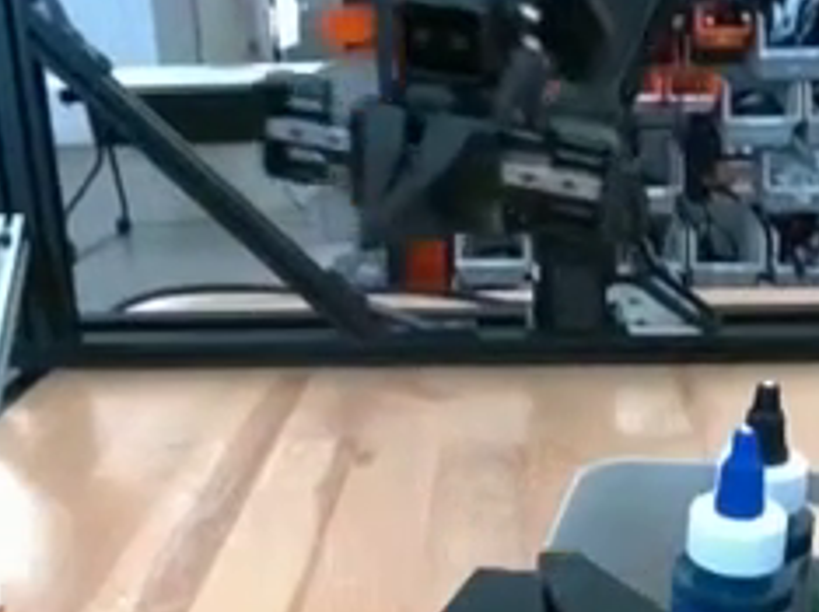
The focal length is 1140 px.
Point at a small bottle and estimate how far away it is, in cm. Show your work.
Pixel: (726, 585)
Edges: (683, 549), (787, 563)
Apparent size = √((787 - 683)² + (563 - 549)²) = 105 px
Real size ≈ 2.9 cm
Distance = focal length · real size / apparent size = 1140 · 2.9 / 105 = 31.5 cm
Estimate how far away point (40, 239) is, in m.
0.746
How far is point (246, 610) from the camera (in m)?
0.474
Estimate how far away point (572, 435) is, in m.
0.637
